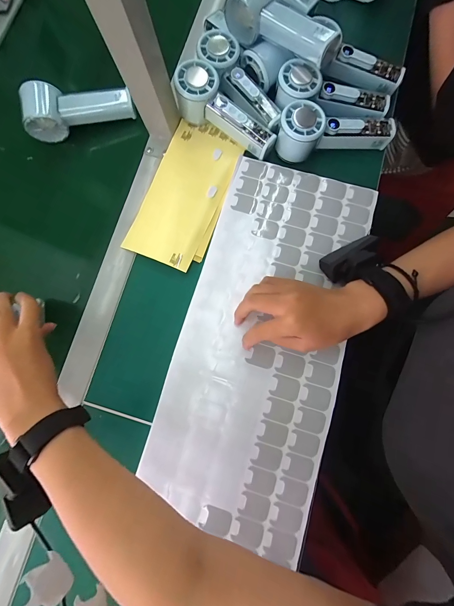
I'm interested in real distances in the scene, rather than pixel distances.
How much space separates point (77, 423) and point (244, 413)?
17.8cm

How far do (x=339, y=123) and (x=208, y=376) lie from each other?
361mm

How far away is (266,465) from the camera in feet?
1.15

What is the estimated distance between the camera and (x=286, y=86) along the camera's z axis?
350mm

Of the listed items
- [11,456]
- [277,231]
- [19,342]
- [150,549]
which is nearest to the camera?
[150,549]

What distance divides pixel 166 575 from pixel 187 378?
16.5cm

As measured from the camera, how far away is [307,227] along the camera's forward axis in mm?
378

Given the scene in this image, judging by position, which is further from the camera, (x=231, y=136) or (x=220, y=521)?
(x=231, y=136)

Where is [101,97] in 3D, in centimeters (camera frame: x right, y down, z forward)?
(-18.0, -29.8, 40.1)

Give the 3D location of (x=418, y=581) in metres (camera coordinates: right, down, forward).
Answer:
(0.312, 0.443, 0.502)

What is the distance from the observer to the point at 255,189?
388 millimetres

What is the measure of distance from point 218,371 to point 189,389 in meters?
0.04

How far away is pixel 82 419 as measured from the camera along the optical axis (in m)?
0.32

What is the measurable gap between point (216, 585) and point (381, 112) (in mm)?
532

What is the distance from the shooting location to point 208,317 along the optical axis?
1.213ft

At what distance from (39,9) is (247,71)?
1.483 feet

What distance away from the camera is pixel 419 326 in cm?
30.9

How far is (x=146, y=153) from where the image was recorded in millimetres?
416

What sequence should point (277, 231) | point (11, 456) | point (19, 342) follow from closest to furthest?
point (11, 456)
point (19, 342)
point (277, 231)

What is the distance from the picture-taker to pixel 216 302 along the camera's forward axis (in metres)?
0.37

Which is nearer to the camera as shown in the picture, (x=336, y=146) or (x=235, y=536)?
(x=235, y=536)

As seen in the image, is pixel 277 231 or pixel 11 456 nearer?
pixel 11 456

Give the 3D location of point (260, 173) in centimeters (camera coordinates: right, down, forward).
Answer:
(4.8, -18.4, 39.2)
